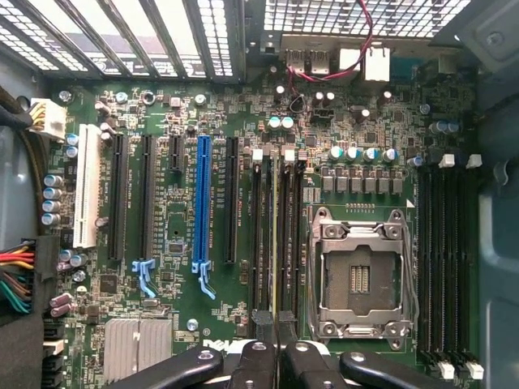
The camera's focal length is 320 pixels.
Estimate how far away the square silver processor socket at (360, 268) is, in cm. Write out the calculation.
Real size ~ 8.4 cm
Edges: (358, 337), (362, 221)
Size in the image = sqrt((362 - 358)**2 + (337 - 221)**2) = 116 px
Depth = focal length * real size / size in the image = 320 * 8.4 / 116 = 23.2 cm
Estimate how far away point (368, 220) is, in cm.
23.8
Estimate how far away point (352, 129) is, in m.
0.24
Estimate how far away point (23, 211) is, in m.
0.22
